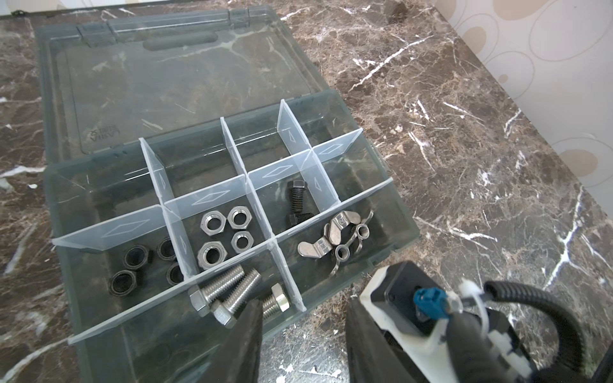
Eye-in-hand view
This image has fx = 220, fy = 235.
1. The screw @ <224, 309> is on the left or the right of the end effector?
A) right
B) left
B) left
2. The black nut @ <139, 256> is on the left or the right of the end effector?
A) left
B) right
A) left
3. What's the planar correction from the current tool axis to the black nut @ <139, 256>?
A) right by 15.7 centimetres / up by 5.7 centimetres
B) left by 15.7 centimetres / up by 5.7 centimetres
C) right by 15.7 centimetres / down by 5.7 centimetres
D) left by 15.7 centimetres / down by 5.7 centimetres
D) left by 15.7 centimetres / down by 5.7 centimetres
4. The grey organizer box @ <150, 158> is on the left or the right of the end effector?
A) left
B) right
A) left
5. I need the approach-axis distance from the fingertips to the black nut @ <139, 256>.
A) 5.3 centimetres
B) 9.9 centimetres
B) 9.9 centimetres
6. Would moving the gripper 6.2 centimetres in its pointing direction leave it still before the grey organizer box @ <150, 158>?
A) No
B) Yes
B) Yes
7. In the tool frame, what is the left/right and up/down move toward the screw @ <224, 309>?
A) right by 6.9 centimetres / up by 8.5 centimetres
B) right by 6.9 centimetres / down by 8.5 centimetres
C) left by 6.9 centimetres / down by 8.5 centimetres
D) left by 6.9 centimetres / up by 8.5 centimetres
C) left by 6.9 centimetres / down by 8.5 centimetres
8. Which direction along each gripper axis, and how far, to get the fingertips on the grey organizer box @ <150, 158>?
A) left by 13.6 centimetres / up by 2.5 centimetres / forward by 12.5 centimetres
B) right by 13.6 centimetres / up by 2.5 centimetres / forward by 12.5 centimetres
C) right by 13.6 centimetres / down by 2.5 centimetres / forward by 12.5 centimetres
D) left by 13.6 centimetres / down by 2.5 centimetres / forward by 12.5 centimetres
A) left by 13.6 centimetres / up by 2.5 centimetres / forward by 12.5 centimetres
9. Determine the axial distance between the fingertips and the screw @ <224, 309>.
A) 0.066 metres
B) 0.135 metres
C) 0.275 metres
A) 0.066 metres
